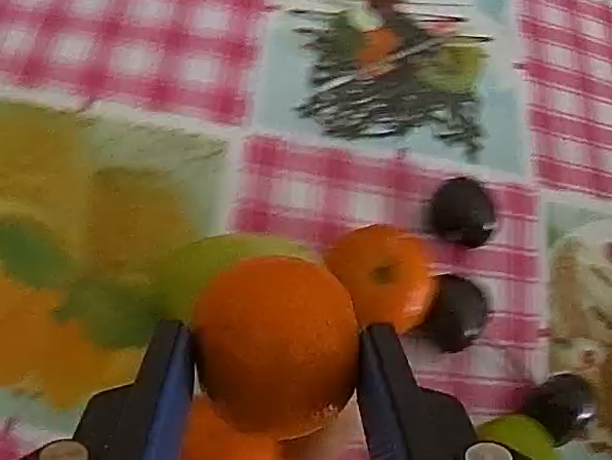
Camera directions only: what left/right, up/down and forward/back move takes the green apple seen at (191, 266) to the tangerine seen at (276, 331)? A rough figure will do. -> Right 2 centimeters, down 0 centimeters and back 6 centimeters.
Is the tangerine under 1.6 centimeters across? (yes/no) -> No.
